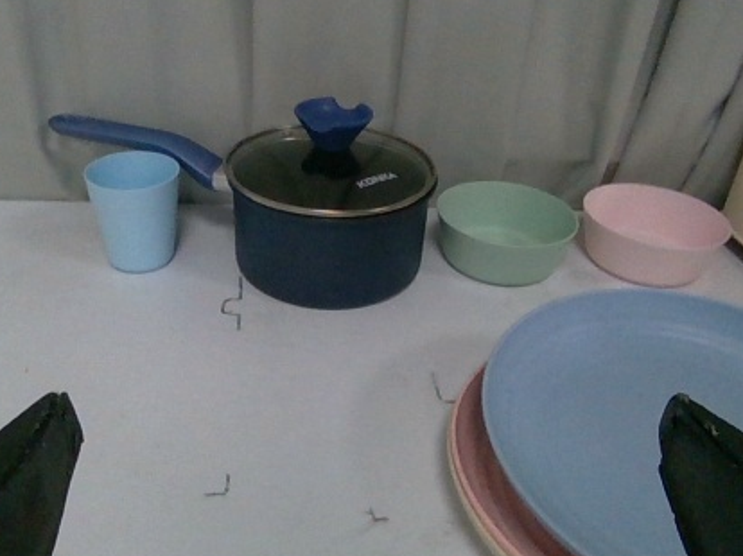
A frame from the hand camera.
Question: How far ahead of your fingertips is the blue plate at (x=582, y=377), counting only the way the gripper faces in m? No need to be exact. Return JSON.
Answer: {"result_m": 0.28}

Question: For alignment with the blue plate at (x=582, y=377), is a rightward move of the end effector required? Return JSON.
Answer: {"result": true}

